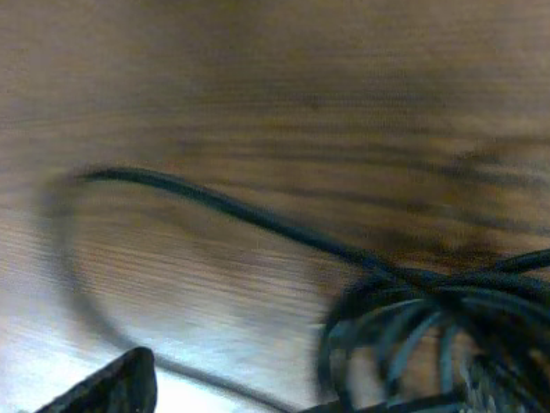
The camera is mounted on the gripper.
Work out which of point (102, 117) and point (540, 232) is closer to the camera.
Answer: point (540, 232)
Work out which of point (232, 206) and point (96, 313) is closer to the camera.
Answer: point (232, 206)
Work out which of point (471, 280) and point (103, 312) is closer to the camera.
Answer: point (471, 280)
Estimate the true distance between point (102, 117) and point (96, 313). Use m. A rough figure will do. Just the number.
Answer: 0.08
What's the distance from my viewpoint to point (335, 282), in m? A rough figure will do. Just the number.
Answer: 0.13
what is distance between point (335, 282) and point (103, 312)
Use m. A rough figure will do. Just the number.
Answer: 0.10
What's the as-the-crow-flies distance from point (540, 232) to point (232, 206), in m? A rough figure will do. Just the number.
Answer: 0.09
